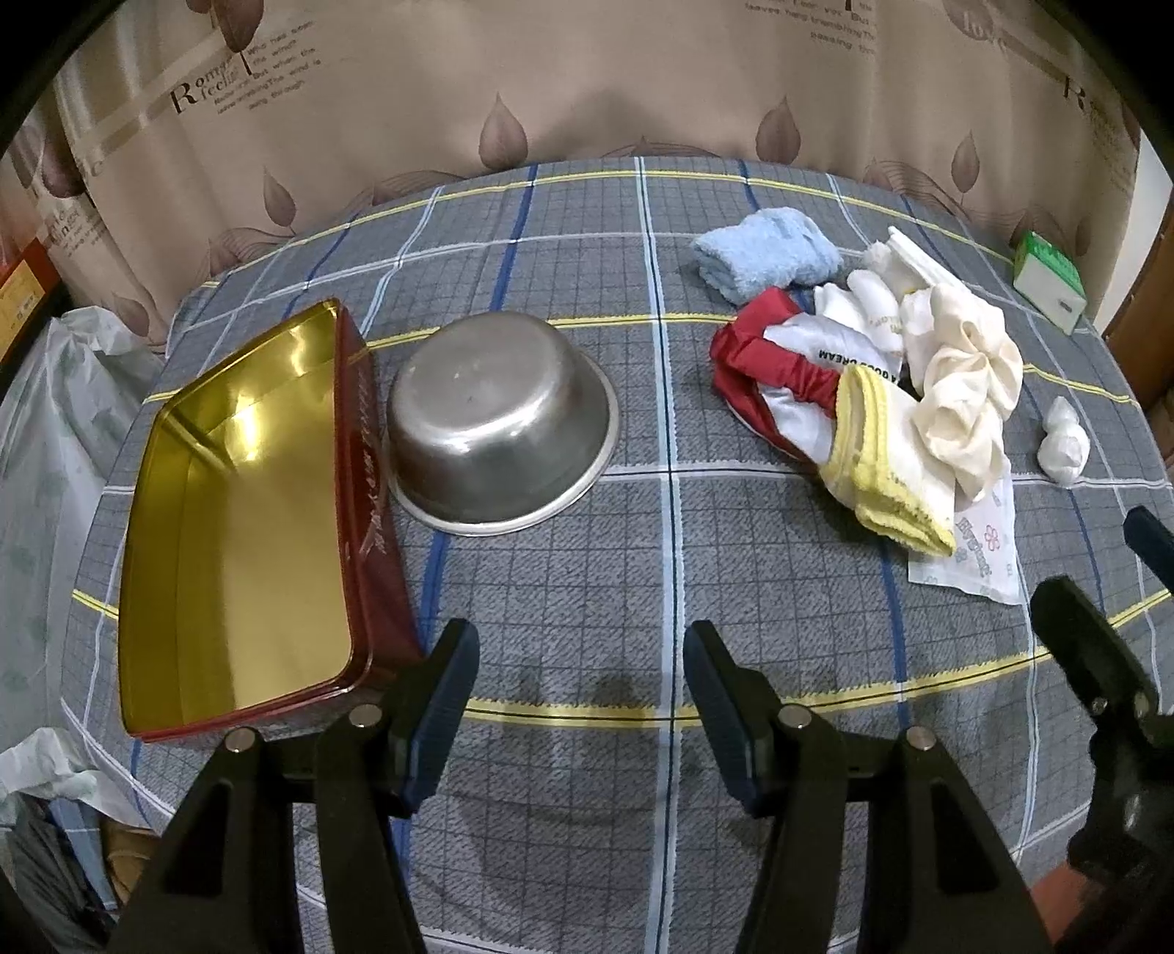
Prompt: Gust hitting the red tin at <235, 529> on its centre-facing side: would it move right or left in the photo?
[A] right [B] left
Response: B

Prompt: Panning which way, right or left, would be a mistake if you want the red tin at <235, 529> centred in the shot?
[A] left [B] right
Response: B

